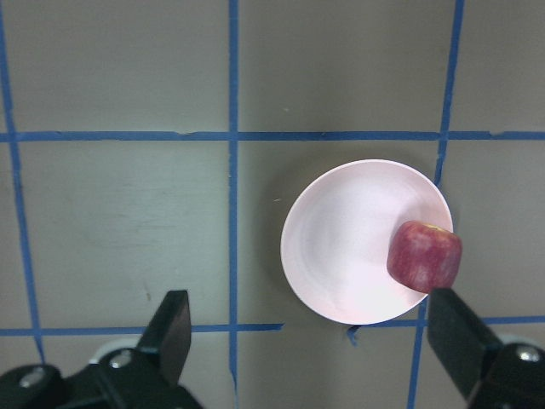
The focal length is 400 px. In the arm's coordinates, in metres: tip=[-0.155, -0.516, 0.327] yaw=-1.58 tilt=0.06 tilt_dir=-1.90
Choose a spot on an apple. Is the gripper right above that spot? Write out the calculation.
Apple: pixel (424, 253)
Where the gripper would land: (280, 177)
Gap right in the image: about 0.147 m
Gap up in the image: about -0.073 m
Image right, in the arm's axes = (cos(yaw), sin(yaw)) = (cos(-1.58), sin(-1.58)) = (-0.009, -1.000)
Image up, in the arm's axes = (-sin(yaw), cos(yaw)) = (1.000, -0.009)
Move = gap right * image right + gap up * image up = 0.147 * (-0.009, -1.000) + (-0.073) * (1.000, -0.009) = (-0.074, -0.146) m
Target = tip + move = (-0.155, -0.516) + (-0.074, -0.146) = (-0.229, -0.662) m
Distance to move = sqrt((-0.074)^2 + (-0.146)^2) = 0.164 m
Lined up (within 0.02 m)? 0.164 >= 0.02, so no
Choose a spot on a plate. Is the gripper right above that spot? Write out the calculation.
Plate: pixel (343, 221)
Where the gripper would land: (280, 177)
Gap right in the image: about 0.073 m
Gap up in the image: about -0.053 m
Image right, in the arm's axes = (cos(yaw), sin(yaw)) = (cos(-1.58), sin(-1.58)) = (-0.009, -1.000)
Image up, in the arm's axes = (-sin(yaw), cos(yaw)) = (1.000, -0.009)
Move = gap right * image right + gap up * image up = 0.073 * (-0.009, -1.000) + (-0.053) * (1.000, -0.009) = (-0.054, -0.073) m
Target = tip + move = (-0.155, -0.516) + (-0.054, -0.073) = (-0.209, -0.589) m
Distance to move = sqrt((-0.054)^2 + (-0.073)^2) = 0.091 m
Lined up (within 0.02 m)? 0.091 >= 0.02, so no
